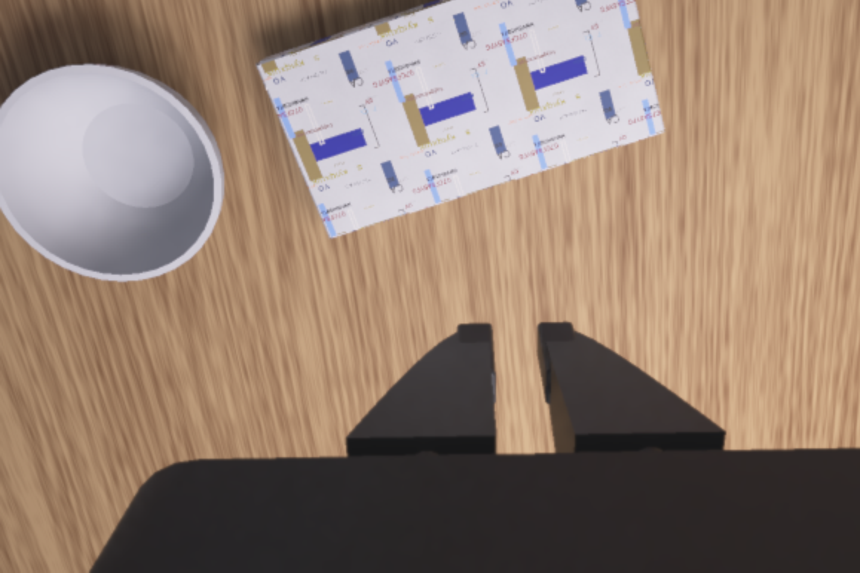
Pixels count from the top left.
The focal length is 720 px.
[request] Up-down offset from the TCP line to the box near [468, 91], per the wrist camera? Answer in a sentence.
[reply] Relative to where the jaws point in the wrist view, the box near [468, 91] is 2.7 centimeters up.
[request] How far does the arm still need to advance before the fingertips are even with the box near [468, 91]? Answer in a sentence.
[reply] In the gripper's forward direction, the gap from the tips to the box near [468, 91] measures 16.3 centimeters.
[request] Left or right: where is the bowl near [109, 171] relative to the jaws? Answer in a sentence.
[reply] To center on the bowl near [109, 171], the arm must translate left.
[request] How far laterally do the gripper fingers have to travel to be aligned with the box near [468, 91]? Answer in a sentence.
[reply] The off-center distance of the box near [468, 91] from the gripper centerline is 1.0 centimeters left.
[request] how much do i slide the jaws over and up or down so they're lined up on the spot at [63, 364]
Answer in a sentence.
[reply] Before approaching the spot at [63, 364], the arm must first move 21.9 centimeters left and 11.6 centimeters down.
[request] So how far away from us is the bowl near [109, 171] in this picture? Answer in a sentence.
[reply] The distance between the lens and the bowl near [109, 171] is 33.2 centimeters.
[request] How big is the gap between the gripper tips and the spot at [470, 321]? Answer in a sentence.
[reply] The spot at [470, 321] is located 20.8 centimeters from the end effector's fingertips.
